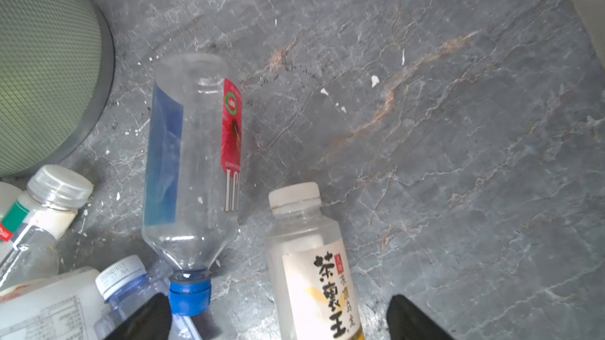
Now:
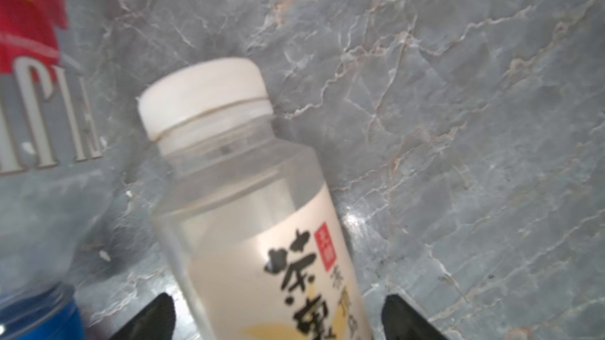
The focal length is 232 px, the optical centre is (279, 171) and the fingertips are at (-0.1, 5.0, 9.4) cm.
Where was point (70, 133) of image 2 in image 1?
[233, 199]
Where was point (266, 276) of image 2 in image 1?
[314, 266]
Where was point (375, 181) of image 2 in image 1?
[373, 248]
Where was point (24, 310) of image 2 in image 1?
[196, 273]
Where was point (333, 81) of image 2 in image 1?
[352, 190]
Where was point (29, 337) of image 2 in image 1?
[197, 285]
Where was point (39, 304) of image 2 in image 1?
[200, 272]
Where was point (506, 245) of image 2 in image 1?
[462, 308]
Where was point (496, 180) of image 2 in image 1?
[450, 262]
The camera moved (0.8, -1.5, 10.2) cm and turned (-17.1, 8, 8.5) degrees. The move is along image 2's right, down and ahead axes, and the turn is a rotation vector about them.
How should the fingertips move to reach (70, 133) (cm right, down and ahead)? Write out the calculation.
Same point in image 1: (233, 199)
Lens distortion: small
Corrected for the turn = (233, 199) rotated by (17.1, -8, -8.5) degrees = (197, 138)
Disparity in x = 197 - 70 = 127 px
Pixels from centre = 197 - 279 = -82 px
Depth = (focal length * move right - pixels from centre * move ahead) / disparity = (232 * 0.8 - (-82) * 10.2) / 127 = (185.6 - (-836.4)) / 127 = 1022 / 127 = 8.0 cm
Right of the camera = (x - centre x) * depth / focal length = (70 - 279) * 8.0 / 232 = -7.2 cm
Down from the camera = (y - centre y) * depth / focal length = (133 - 171) * 8.0 / 232 = -1.3 cm
From the fingertips = (right, down, depth) - fingertips = (-7.2, -1.3, 8.0) - (-0.1, 5.0, 9.4) = (-7.1, -6.3, -1.4) cm
Between the fingers? no
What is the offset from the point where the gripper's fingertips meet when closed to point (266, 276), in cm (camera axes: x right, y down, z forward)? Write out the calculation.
Same point in image 1: (314, 266)
Lens distortion: small, but non-square pixels can throw off triangulation
Depth by eye: about 5.6 cm
Right of the camera = (x - centre x) * depth / focal length = (266 - 279) * 5.6 / 232 = -0.3 cm
Down from the camera = (y - centre y) * depth / focal length = (276 - 171) * 5.6 / 232 = 2.5 cm
From the fingertips = (right, down, depth) - fingertips = (-0.3, 2.5, 5.6) - (-0.1, 5.0, 9.4) = (-0.2, -2.5, -3.8) cm
Between the fingers? no
